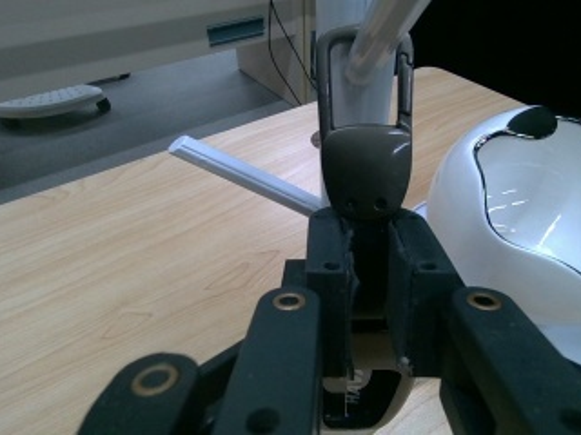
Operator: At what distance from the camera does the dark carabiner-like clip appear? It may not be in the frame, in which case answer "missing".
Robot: approximately 9.3 cm
